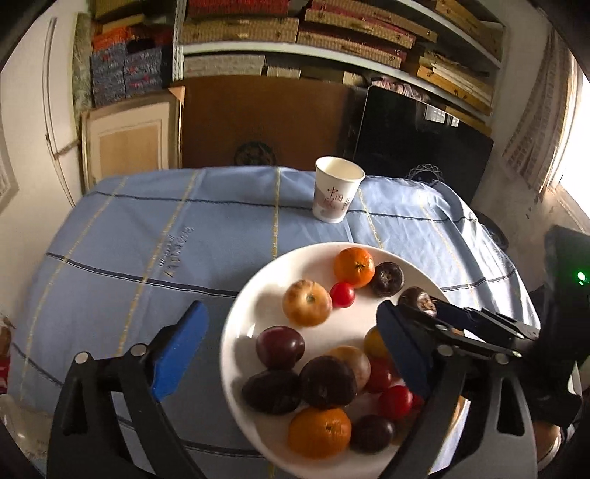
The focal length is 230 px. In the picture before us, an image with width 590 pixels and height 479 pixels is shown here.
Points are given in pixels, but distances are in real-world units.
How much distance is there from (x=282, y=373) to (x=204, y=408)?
84 millimetres

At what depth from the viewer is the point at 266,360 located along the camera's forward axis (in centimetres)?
16.2

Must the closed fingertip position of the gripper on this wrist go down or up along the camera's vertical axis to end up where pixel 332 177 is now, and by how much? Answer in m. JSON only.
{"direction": "up", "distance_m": 0.122}

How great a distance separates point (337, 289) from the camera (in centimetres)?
22.5

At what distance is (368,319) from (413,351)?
0.169 meters

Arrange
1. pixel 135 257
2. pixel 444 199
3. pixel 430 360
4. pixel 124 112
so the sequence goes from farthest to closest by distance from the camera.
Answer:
pixel 124 112 → pixel 444 199 → pixel 135 257 → pixel 430 360

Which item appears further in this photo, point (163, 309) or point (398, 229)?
point (398, 229)

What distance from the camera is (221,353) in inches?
6.12

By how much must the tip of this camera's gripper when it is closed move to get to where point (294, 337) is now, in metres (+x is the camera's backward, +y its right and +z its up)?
(-0.041, 0.002, -0.041)

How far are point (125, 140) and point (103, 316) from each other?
3.574 ft

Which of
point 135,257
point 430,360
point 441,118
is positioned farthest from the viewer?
point 441,118

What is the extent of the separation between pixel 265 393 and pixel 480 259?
1.469ft

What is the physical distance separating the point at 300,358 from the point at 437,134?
1.296 meters

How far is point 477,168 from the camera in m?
1.050

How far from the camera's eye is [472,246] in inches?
14.02

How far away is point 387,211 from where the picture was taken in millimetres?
394

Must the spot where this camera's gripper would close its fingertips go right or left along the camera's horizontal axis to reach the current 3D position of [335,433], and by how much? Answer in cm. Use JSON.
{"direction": "right", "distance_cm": 3.0}

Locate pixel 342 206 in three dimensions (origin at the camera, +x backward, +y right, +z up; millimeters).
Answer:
(-324, 74, 54)

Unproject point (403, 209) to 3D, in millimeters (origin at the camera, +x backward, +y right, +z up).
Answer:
(-411, 223, 68)

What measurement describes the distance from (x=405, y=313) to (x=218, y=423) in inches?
7.11

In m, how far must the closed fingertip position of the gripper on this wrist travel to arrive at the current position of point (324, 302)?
0.085

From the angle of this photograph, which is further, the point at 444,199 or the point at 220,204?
the point at 444,199

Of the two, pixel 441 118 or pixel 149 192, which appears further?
pixel 441 118

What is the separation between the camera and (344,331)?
0.217 metres

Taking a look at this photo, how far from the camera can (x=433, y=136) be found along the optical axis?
95.0cm

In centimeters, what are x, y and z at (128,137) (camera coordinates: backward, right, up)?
(-83.0, -82.3, 53.1)

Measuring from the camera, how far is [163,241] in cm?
27.4
